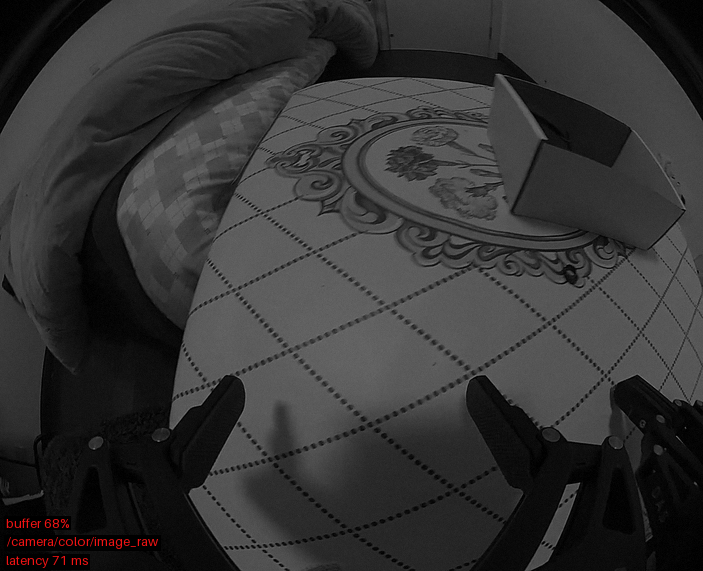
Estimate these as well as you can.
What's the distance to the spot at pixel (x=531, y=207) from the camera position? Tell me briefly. The camera is 15.9 cm from the spot at pixel (x=531, y=207).
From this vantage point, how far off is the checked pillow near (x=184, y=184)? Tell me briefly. Approximately 21.6 cm.
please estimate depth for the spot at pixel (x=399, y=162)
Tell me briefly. Roughly 20.4 cm from the viewpoint.
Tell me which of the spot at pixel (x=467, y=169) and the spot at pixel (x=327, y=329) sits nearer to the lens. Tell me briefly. The spot at pixel (x=327, y=329) is the nearer one.
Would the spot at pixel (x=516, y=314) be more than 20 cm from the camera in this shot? no
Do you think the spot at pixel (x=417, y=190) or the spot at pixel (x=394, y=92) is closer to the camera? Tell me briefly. The spot at pixel (x=417, y=190).
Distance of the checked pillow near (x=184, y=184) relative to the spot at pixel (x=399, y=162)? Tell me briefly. Around 21.0 cm, point to point.
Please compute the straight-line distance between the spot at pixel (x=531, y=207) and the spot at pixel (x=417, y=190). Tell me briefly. Around 8.9 cm, point to point.
